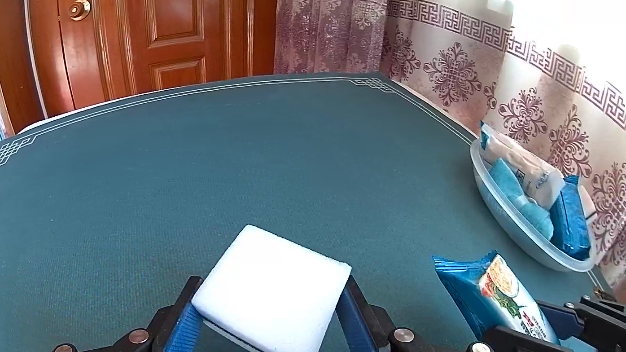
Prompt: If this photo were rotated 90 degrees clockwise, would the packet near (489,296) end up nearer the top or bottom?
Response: bottom

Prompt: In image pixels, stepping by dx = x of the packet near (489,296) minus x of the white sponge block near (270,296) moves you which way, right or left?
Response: right

